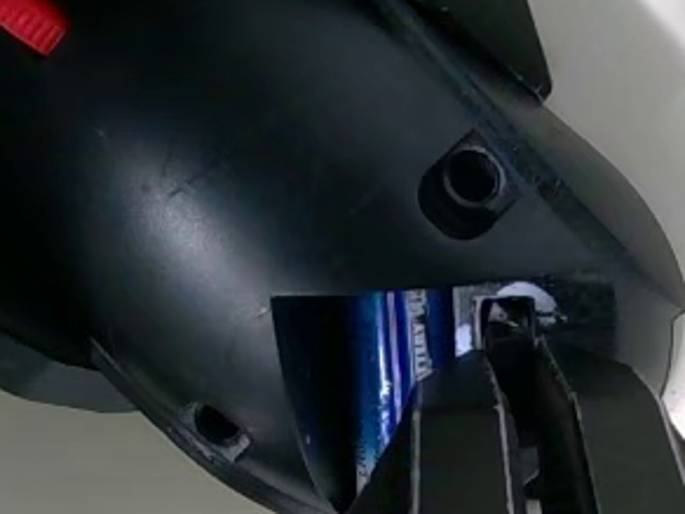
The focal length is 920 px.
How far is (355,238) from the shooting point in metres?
0.096

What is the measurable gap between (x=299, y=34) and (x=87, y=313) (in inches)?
1.64

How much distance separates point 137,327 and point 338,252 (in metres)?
0.027

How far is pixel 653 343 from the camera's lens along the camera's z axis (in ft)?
0.352

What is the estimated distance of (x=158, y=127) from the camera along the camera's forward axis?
9.9 centimetres

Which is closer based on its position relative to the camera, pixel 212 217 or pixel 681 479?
pixel 681 479

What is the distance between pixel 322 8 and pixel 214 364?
40mm

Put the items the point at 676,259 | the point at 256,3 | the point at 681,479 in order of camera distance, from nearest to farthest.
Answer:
the point at 681,479
the point at 256,3
the point at 676,259

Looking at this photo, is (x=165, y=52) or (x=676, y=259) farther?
(x=676, y=259)

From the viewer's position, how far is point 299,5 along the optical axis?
95 mm

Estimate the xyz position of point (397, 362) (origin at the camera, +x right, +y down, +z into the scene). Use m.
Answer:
(0.007, 0.013, 0.109)

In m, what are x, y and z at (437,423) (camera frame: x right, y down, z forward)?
(0.009, 0.016, 0.085)

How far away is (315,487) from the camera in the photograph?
0.359 ft

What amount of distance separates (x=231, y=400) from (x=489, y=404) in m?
0.033

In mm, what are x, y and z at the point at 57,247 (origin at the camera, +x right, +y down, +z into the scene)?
(-32, -1, 108)

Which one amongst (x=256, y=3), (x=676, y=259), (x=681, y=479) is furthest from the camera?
(x=676, y=259)

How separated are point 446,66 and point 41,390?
66mm

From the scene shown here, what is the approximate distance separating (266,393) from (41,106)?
1.55 inches

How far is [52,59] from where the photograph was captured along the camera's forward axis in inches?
4.02

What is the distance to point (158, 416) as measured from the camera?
114 millimetres

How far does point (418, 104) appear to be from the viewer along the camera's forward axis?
0.094 meters

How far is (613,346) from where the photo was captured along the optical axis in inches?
4.09

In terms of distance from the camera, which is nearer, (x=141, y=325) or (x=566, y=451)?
(x=566, y=451)
